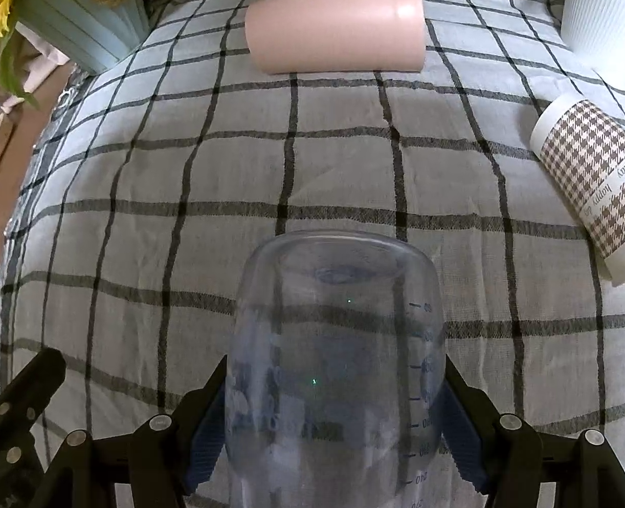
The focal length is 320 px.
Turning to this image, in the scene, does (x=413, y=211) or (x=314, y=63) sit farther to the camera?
(x=314, y=63)

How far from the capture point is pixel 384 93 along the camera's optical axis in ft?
0.583

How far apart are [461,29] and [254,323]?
28.3cm

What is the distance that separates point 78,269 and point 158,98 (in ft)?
0.477

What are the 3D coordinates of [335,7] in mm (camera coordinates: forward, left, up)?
(138, -10, 140)

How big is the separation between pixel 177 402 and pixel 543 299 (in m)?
0.188

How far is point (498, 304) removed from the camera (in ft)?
0.414

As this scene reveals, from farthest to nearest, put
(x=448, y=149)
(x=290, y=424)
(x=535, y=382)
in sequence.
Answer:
(x=448, y=149)
(x=535, y=382)
(x=290, y=424)

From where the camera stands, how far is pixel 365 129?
0.552 ft

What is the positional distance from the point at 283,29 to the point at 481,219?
0.512 ft

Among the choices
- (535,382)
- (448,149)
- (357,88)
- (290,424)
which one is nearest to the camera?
(290,424)

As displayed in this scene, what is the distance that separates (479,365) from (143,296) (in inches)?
6.78

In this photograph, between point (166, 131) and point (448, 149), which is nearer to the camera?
point (448, 149)

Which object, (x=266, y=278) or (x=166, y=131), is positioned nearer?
(x=266, y=278)

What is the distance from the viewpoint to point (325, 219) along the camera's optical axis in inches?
6.02

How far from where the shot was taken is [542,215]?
0.137 metres

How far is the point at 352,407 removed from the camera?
7.1 centimetres

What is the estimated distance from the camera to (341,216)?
15.2 cm

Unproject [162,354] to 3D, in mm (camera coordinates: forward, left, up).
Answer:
(142, 78, -50)

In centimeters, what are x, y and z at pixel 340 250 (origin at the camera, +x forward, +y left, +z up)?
(8.9, -0.8, 0.1)

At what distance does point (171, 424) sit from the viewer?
68mm

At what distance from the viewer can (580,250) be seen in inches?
4.99

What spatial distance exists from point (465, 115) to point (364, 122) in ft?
0.211
